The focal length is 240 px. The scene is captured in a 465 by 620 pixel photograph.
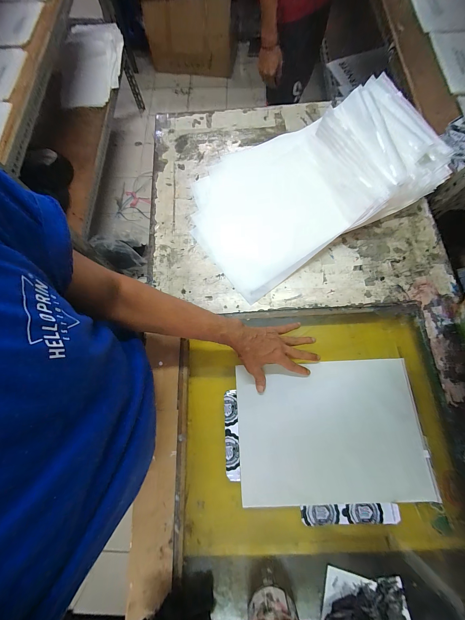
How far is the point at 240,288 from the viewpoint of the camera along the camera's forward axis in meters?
0.549

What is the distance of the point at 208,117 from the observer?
26.91 inches

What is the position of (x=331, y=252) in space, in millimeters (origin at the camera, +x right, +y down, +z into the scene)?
(238, -140, 566)

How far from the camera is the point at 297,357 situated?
479mm

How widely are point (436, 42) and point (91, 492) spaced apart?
1211 mm

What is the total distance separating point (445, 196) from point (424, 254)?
0.485 feet

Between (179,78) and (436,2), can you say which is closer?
(436,2)

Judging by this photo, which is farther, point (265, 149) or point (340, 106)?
point (265, 149)

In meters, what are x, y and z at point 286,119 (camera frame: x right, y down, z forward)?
(0.159, -0.564, 0.693)

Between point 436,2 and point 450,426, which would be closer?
point 450,426

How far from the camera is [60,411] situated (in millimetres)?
186

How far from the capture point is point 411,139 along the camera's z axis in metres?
0.513

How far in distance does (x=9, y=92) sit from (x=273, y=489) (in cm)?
144.2

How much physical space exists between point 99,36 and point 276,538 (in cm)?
225.3

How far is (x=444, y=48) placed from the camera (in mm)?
640

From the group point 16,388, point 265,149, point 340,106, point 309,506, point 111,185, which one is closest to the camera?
point 16,388

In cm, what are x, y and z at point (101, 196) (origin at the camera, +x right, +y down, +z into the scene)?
(-87.9, -76.6, 158.3)

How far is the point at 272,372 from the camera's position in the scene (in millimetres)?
492

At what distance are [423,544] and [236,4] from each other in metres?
2.588

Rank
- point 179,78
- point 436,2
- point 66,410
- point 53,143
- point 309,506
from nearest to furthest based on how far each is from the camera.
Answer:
1. point 66,410
2. point 309,506
3. point 436,2
4. point 53,143
5. point 179,78

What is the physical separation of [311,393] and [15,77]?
1382 mm

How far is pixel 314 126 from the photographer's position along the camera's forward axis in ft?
1.876

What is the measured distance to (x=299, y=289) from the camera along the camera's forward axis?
21.48 inches
